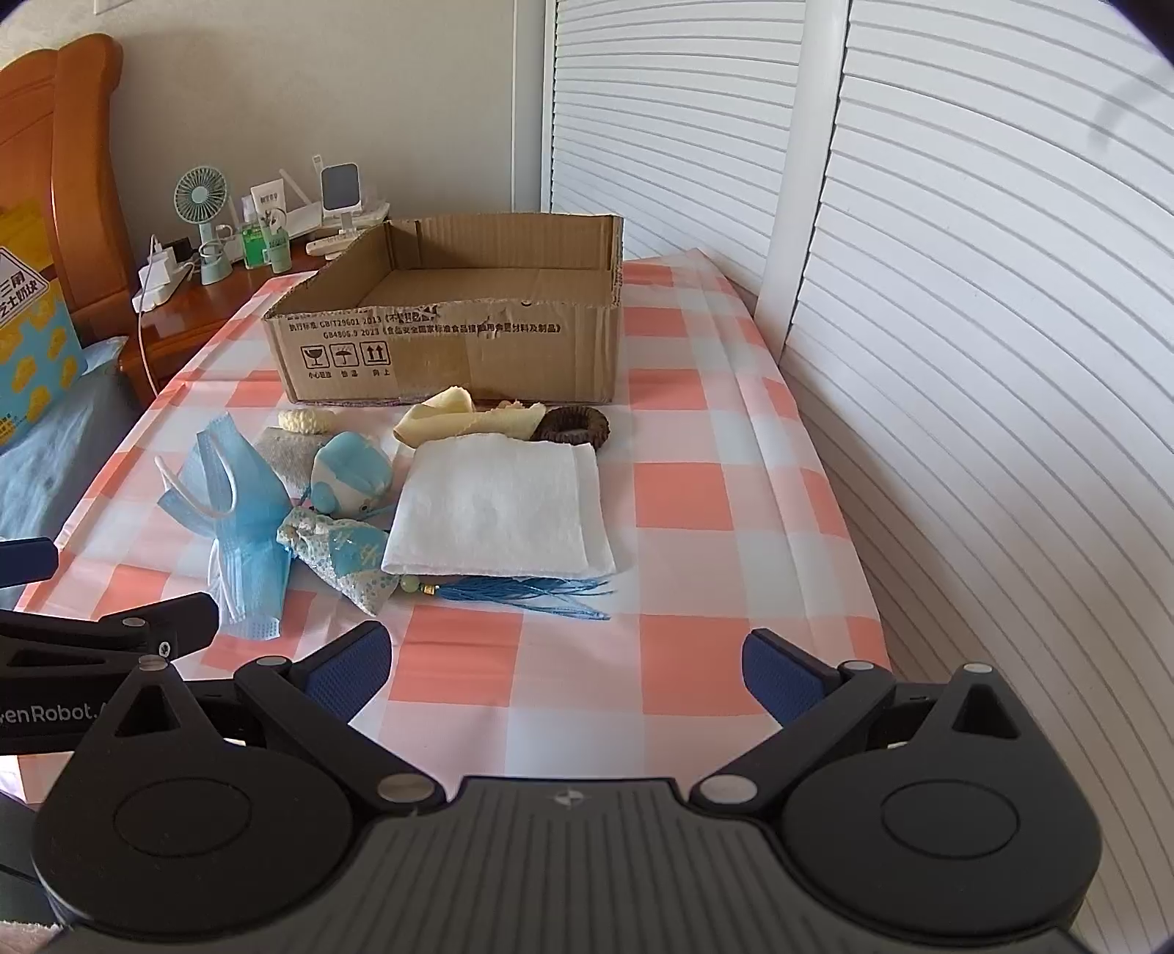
Prompt: width of the white towel at (486, 505)? Round it. Write numbers in words.
Response: Eleven centimetres

Prompt: What is the Euclidean distance between the white towel at (486, 505) and the pale yellow cloth at (446, 415)? Round it. Write numbers in words.
Response: Eight centimetres

Prompt: Can you measure the dark brown scrunchie at (564, 425) to the blue tassel at (540, 594)? Round it. Write numbers in words.
Response: Thirteen centimetres

Prompt: Looking at this photo, what's the depth of the box at (499, 306)? Round it. Write numbers in words.
Response: Thirty-three centimetres

